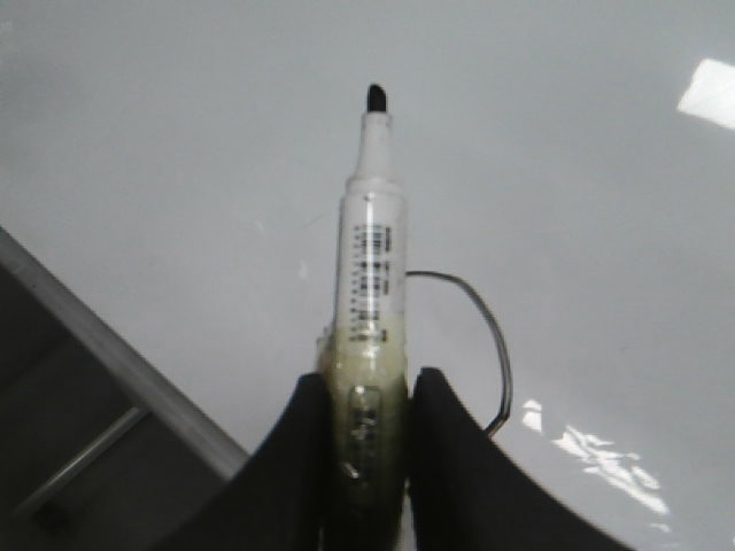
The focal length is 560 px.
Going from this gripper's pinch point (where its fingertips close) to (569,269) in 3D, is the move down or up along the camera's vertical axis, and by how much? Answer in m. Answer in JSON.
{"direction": "up", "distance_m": 0.029}

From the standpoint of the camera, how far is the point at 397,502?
10.2 centimetres

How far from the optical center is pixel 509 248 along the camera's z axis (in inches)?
9.87

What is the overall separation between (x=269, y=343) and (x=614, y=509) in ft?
0.577

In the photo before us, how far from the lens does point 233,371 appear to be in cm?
30.5

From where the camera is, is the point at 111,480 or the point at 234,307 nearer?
the point at 234,307

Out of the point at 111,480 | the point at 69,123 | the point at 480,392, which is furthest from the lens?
the point at 111,480

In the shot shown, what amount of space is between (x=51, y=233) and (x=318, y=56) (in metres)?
0.216

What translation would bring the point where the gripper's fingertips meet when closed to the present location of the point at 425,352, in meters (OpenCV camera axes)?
(0.024, 0.010, 0.146)

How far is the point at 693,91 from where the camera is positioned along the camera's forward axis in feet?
0.741

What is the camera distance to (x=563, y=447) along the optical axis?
0.237 metres

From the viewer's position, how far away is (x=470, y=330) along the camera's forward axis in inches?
10.05

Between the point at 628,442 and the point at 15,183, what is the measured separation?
40.3 cm

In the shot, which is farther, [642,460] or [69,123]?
[69,123]

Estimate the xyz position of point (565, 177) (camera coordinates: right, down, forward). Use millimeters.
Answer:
(83, -37, 243)

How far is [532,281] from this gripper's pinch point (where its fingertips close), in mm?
148

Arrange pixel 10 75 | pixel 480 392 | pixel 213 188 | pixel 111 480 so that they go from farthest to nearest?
pixel 111 480 > pixel 10 75 > pixel 213 188 > pixel 480 392

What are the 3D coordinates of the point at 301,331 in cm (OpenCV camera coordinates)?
(-3.6, 3.5, 29.0)

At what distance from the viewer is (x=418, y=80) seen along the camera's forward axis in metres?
0.273

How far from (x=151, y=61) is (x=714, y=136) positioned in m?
0.303

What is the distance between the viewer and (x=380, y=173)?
263mm

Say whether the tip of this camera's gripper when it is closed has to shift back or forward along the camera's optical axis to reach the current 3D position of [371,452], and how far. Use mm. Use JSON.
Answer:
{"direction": "back", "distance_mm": 17}

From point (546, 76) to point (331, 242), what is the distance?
126 mm

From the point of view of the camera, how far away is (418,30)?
27.4 cm

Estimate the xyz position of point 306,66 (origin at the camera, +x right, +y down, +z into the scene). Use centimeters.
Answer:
(-3.5, -10.5, 29.9)

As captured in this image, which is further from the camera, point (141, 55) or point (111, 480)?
point (111, 480)

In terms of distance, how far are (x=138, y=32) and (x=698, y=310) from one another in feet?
1.117
